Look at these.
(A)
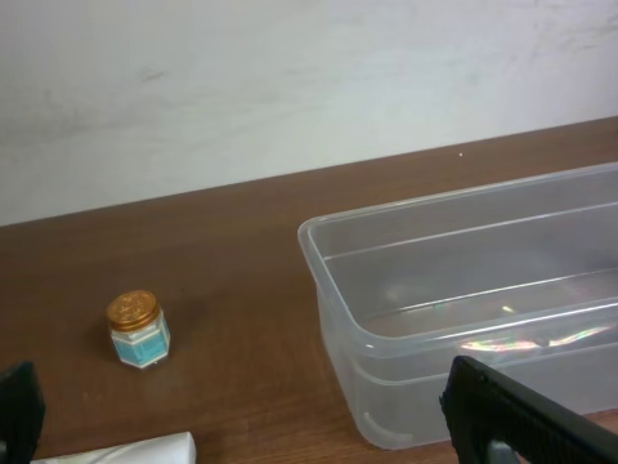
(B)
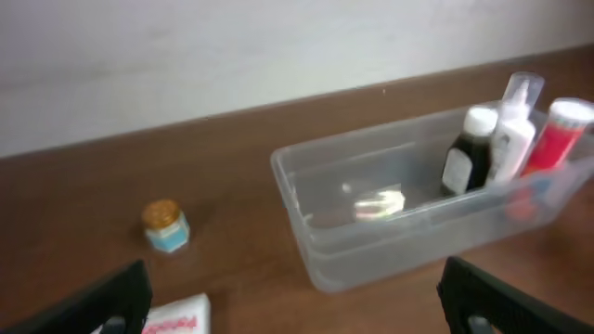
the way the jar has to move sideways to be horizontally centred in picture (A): right.
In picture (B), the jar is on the left.
